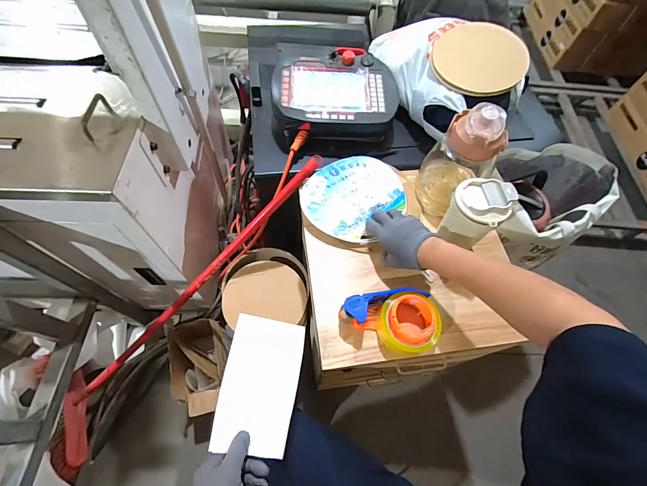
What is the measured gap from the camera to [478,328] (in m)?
0.57

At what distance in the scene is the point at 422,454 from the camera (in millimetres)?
933

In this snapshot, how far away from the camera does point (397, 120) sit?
30.03 inches

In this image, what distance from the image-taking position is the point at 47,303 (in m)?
0.98

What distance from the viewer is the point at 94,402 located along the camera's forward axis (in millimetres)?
923

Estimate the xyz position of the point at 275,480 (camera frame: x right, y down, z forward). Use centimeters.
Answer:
(-7.3, 35.7, 47.1)

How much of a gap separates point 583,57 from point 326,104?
1686 mm

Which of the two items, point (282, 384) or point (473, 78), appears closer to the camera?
point (282, 384)

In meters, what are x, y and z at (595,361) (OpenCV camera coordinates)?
(0.243, 0.106, 0.279)

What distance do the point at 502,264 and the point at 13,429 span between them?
884 mm

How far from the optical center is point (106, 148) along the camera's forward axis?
55.2cm

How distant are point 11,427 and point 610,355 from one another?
912 millimetres

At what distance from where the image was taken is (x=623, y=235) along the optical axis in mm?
1294

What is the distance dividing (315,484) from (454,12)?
3.522 ft

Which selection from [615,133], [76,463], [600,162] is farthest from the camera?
[615,133]

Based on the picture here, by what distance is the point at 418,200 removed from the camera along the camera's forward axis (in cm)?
68.1

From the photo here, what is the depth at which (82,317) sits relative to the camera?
2.446 feet

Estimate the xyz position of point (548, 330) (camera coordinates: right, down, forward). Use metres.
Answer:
(0.256, 0.099, 0.356)

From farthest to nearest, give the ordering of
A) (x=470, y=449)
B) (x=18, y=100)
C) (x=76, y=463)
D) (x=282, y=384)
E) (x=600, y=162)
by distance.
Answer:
(x=470, y=449), (x=76, y=463), (x=600, y=162), (x=18, y=100), (x=282, y=384)

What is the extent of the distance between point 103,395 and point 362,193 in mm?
954

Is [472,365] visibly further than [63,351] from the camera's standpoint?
Yes

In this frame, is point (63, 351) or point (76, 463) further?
point (76, 463)

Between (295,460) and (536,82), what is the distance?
219.7cm
